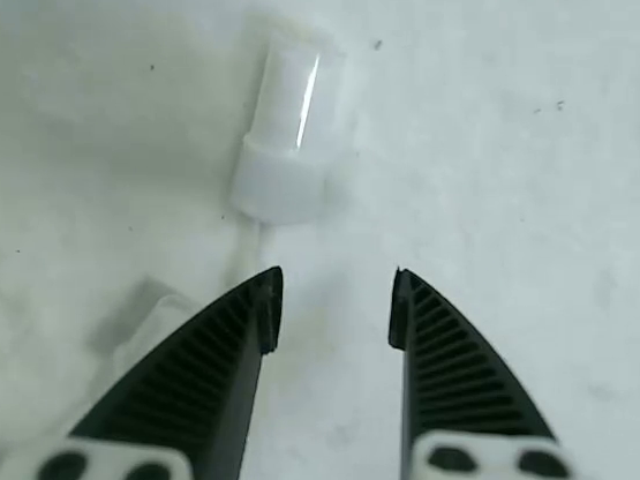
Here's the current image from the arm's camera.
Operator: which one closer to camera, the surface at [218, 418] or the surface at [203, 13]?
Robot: surface at [218, 418]
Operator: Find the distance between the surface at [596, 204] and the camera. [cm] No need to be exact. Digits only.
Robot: 14
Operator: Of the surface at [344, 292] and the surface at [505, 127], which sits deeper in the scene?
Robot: surface at [344, 292]
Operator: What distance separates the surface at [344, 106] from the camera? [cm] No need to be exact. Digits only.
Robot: 13
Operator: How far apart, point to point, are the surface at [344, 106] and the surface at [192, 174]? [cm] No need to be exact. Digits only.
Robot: 5
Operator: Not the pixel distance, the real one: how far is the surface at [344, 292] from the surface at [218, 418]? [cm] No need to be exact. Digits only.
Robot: 8
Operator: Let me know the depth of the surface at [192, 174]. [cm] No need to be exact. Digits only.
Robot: 15
